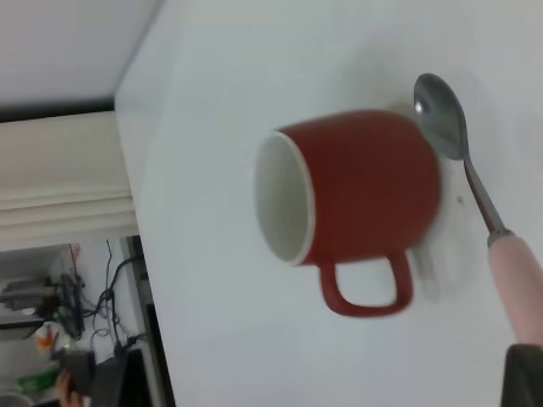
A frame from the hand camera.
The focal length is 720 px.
Looking at this photo, is the point at (x=128, y=348) or the point at (x=77, y=325) farther from where the picture was taken?
Answer:
the point at (x=77, y=325)
What's the camera depth reading for the point at (x=525, y=116)? Round it.
Answer:
35 centimetres
Let me know the depth of the point at (x=233, y=153). Round it.
Answer:
68 centimetres
Compare the depth of the point at (x=65, y=114) and the point at (x=110, y=395). Which is farther?
Answer:
the point at (x=110, y=395)
